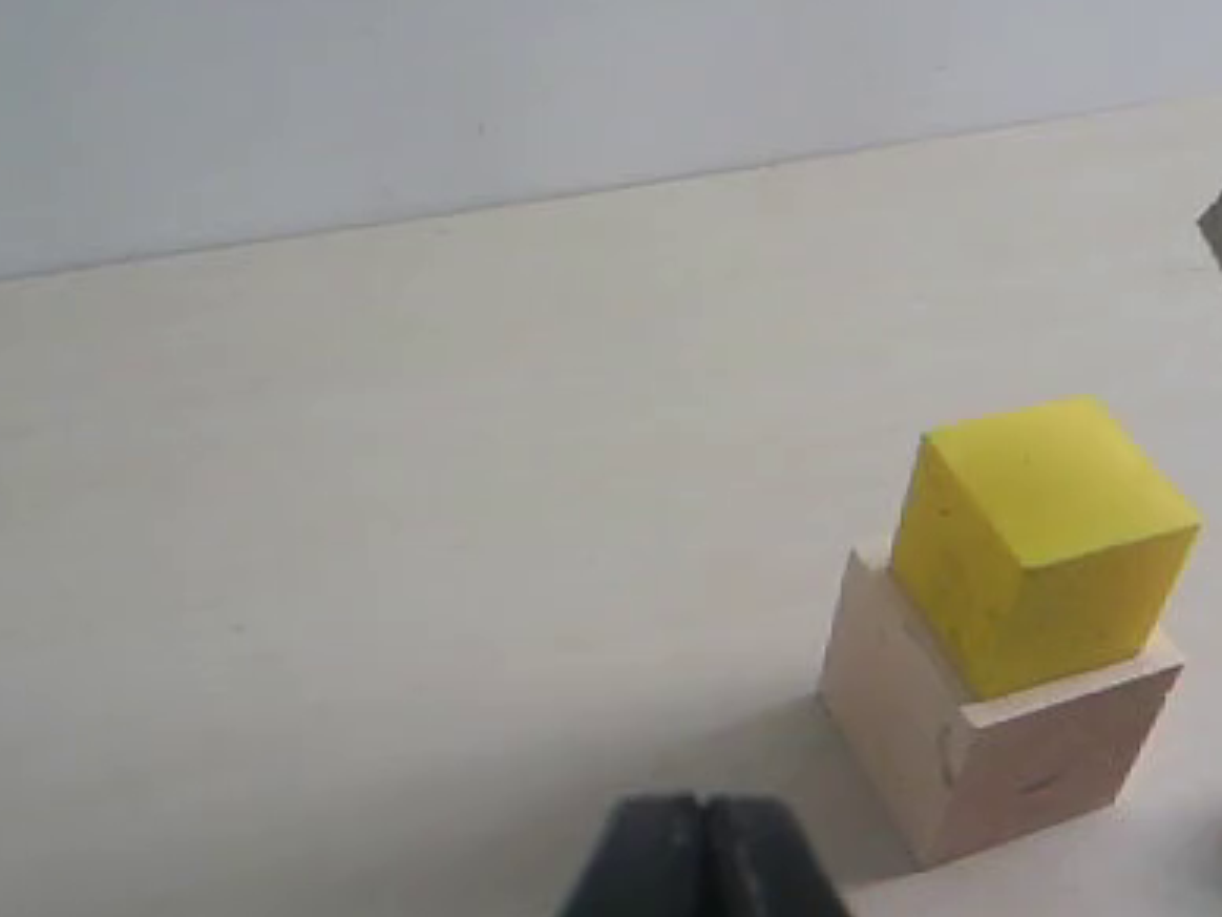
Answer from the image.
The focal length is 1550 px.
> Which side of the photo is the yellow cube at x=1044, y=537 not on, left or right?
Left
> To fix the centring error on the yellow cube at x=1044, y=537, should the camera be rotated right or left?
Right
